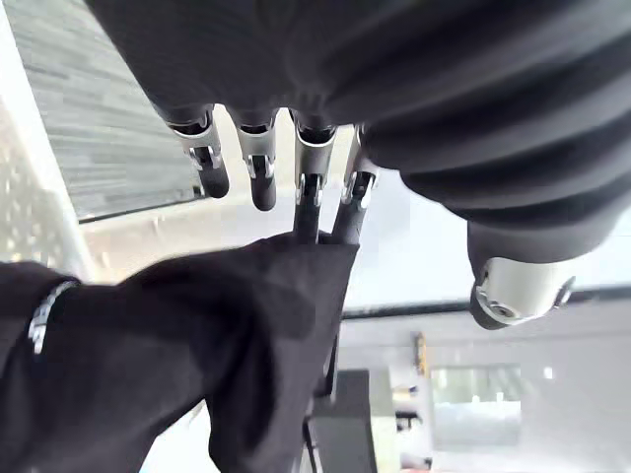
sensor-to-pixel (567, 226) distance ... 7.1 centimeters
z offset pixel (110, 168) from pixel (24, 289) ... 83.9 centimeters
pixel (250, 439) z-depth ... 10.2 centimeters
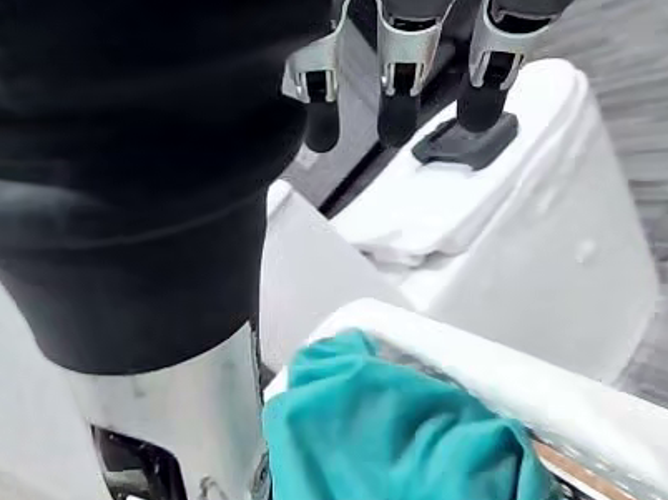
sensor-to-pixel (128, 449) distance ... 7.5 centimeters
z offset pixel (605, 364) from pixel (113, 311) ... 71.0 centimeters
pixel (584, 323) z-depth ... 74.3 centimeters
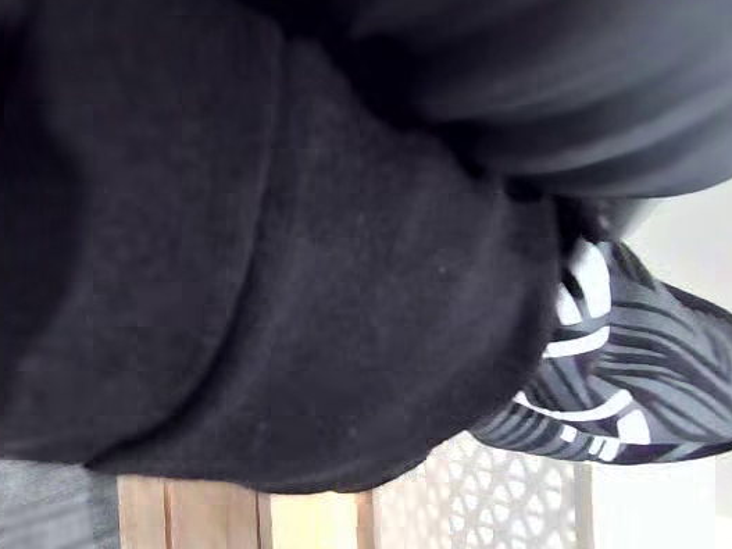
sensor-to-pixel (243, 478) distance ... 7.3 centimeters
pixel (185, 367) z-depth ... 5.8 centimeters
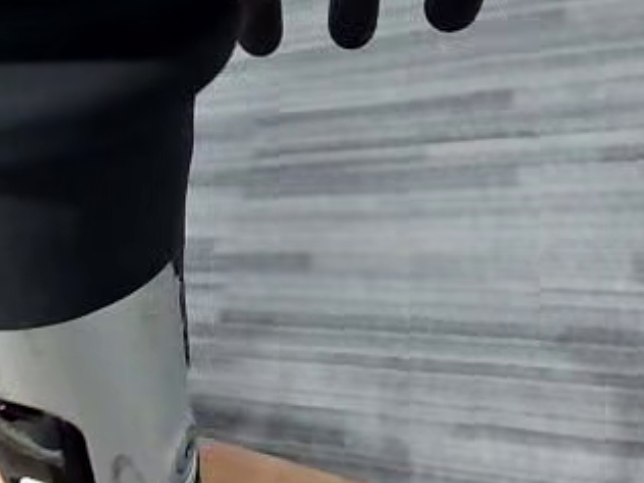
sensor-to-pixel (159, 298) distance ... 8.9 centimeters
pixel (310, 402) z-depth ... 70.2 centimeters
